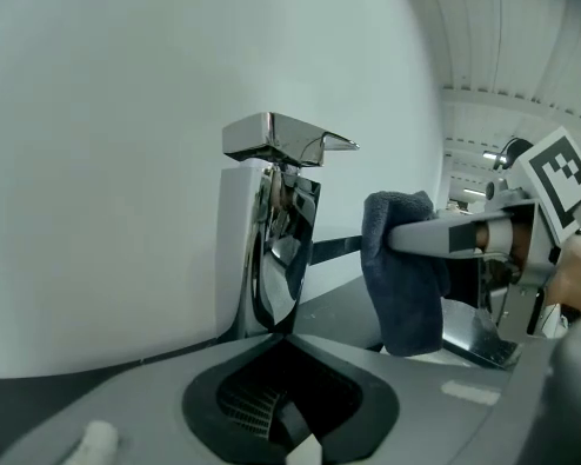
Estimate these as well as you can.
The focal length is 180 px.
[request] Tell me the distance between the camera and pixel (179, 158). Use centimetres. Answer in a sentence.
[reply] The depth is 11.0 centimeters.
[request] How far is the faucet at (271, 227) from me, looking through this camera? Use centimetres. Answer in a sentence.
[reply] Its depth is about 9.6 centimeters.
[request] From where this photo was taken, how far away is the cloth at (402, 270)? Use centimetres. Tell me briefly.
[reply] Estimated at 14.2 centimeters.
[request] Assess if pixel (167, 163) is at a larger distance from the camera than pixel (216, 153). (Y/N)
[reply] N
[request] What depth would a depth sensor at the camera report for pixel (245, 207)? Use centimetres. Tell me briefly.
[reply] Around 9.1 centimeters.
[request] Looking at this photo, what's the depth of pixel (293, 150)? Use centimetres. Answer in a sentence.
[reply] The camera is 9.3 centimeters from pixel (293, 150).
